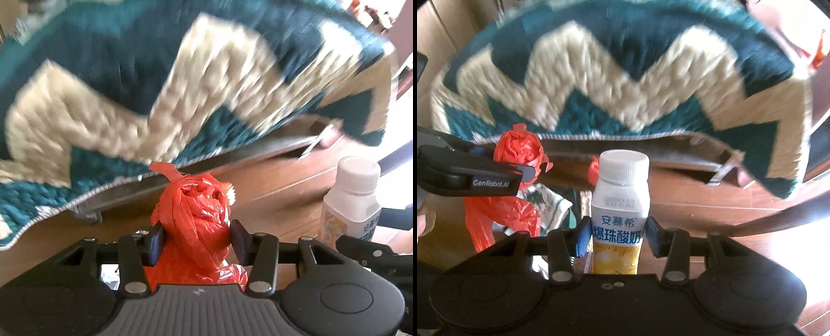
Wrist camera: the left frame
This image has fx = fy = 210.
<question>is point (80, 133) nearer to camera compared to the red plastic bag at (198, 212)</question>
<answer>no</answer>
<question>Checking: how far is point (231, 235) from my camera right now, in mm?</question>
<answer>around 131 millimetres</answer>
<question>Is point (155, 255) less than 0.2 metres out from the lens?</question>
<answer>yes</answer>
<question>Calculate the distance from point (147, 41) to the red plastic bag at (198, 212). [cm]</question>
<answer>around 13.3 centimetres</answer>
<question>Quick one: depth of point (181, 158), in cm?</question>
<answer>around 26.5 centimetres</answer>
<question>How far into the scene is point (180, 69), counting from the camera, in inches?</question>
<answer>around 5.7 inches</answer>
